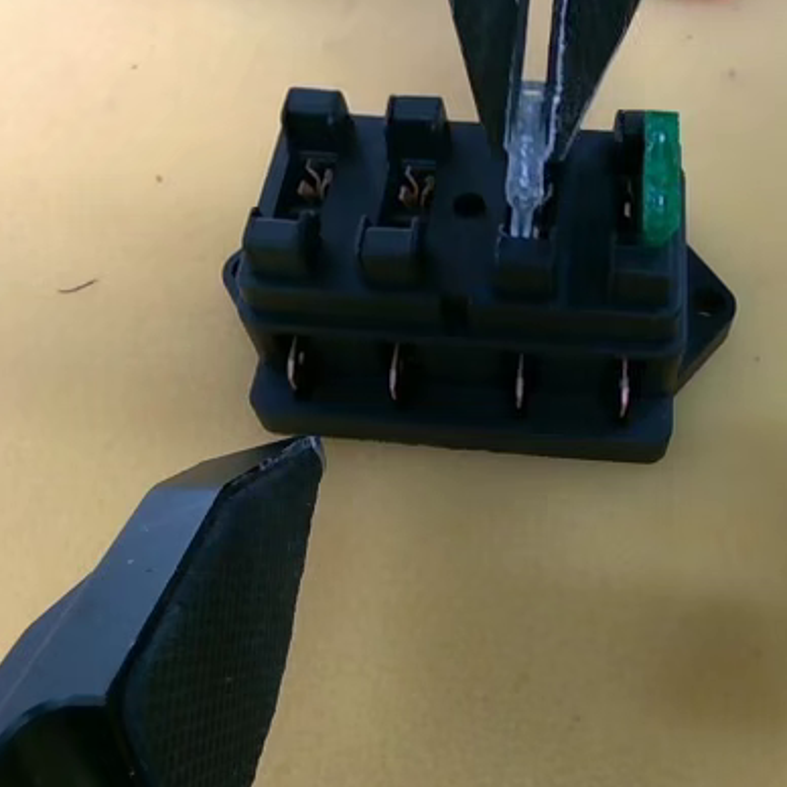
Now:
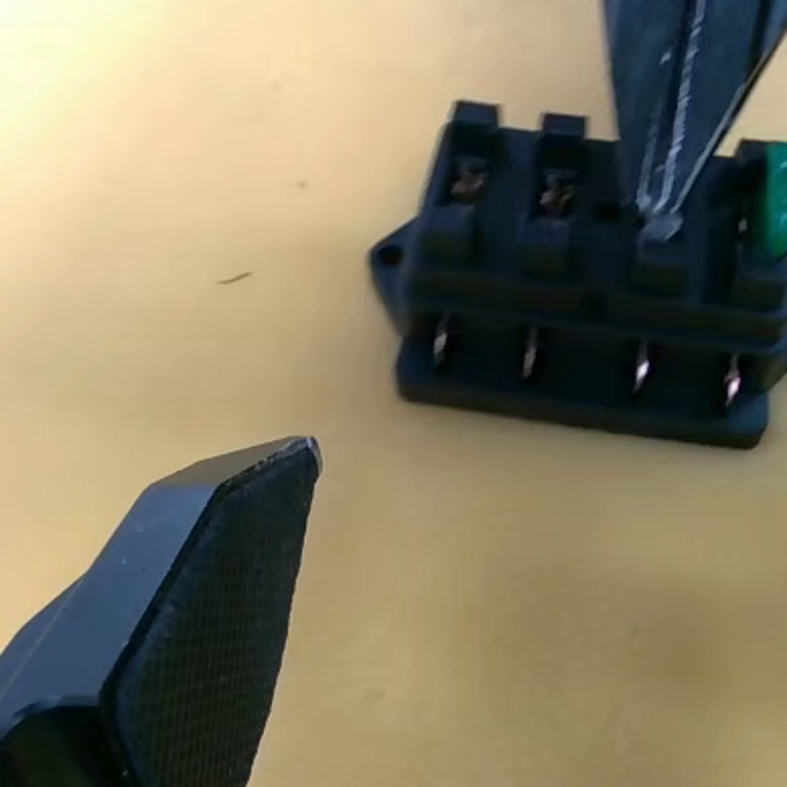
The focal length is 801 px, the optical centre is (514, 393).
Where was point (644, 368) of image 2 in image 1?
[521, 382]
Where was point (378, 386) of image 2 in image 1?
[242, 412]
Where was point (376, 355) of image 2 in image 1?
[238, 377]
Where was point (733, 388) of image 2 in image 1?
[624, 398]
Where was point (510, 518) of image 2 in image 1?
[387, 552]
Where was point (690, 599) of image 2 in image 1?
[584, 637]
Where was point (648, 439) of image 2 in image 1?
[538, 459]
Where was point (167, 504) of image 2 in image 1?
on the gripper
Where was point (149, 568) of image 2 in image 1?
on the gripper
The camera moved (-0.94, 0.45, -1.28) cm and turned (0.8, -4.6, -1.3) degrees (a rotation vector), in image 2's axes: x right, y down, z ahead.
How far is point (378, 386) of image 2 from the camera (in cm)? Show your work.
Match in image 1: (242, 412)
Lens distortion: small
Corrected for the turn = (242, 412) rotated by (-0.8, 4.6, 1.3) degrees = (311, 417)
Disparity in x = 311 - 378 = -67 px
Pixels from centre = 311 - 514 = -203 px
Depth = (focal length × move right - pixels from centre × move ahead) / disparity = (801 × (-0.94) - (-203) × (-1.28)) / (-67) = (-752.94 - 259.84) / (-67) = -1012.78 / (-67) = 15.1 cm
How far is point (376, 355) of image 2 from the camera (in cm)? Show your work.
Match in image 1: (238, 377)
Lens distortion: small
Corrected for the turn = (238, 377) rotated by (-0.8, 4.6, 1.3) degrees = (308, 383)
Disparity in x = 308 - 376 = -68 px
Pixels from centre = 308 - 514 = -206 px
Depth = (focal length × move right - pixels from centre × move ahead) / disparity = (801 × (-0.94) - (-206) × (-1.28)) / (-68) = (-752.94 - 263.68) / (-68) = -1016.62 / (-68) = 15.0 cm
